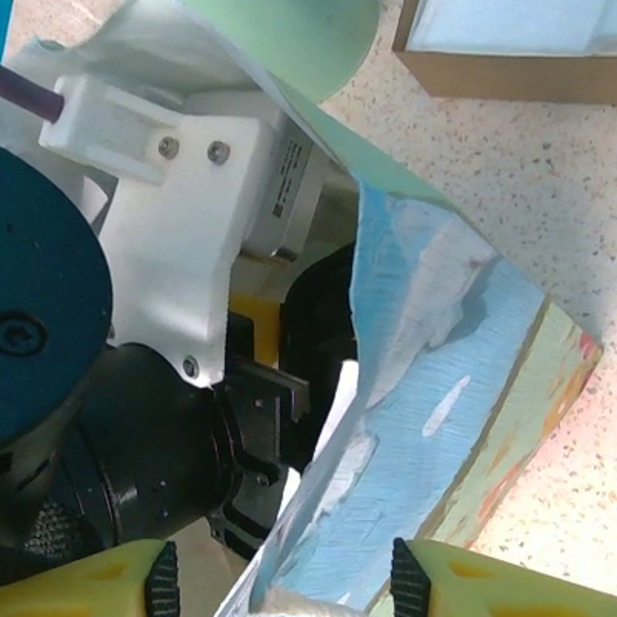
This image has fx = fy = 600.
Moving left or right — which one takes the gripper away from the green cup @ (x=305, y=23)? Answer: left
Which vertical direction in the image leads the gripper toward the green cup @ (x=305, y=23)? Answer: up
